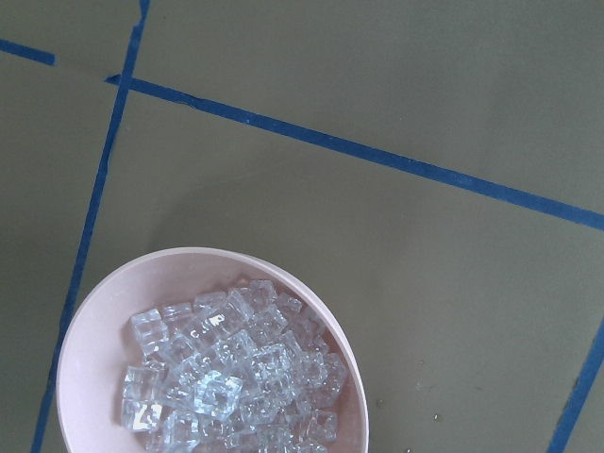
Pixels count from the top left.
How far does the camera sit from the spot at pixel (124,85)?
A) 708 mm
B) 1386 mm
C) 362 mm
C) 362 mm
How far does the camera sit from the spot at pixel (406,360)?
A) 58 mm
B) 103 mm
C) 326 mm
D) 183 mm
C) 326 mm
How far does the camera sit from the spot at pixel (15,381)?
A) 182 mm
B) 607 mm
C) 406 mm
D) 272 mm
C) 406 mm
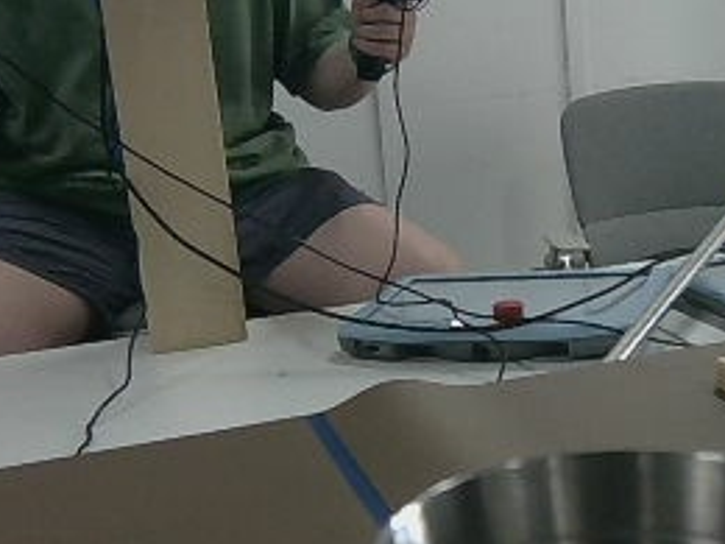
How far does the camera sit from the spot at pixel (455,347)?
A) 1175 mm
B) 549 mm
A) 1175 mm
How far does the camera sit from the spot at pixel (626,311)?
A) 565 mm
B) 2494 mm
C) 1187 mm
C) 1187 mm
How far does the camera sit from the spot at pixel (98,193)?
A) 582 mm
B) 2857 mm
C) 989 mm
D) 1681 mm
D) 1681 mm
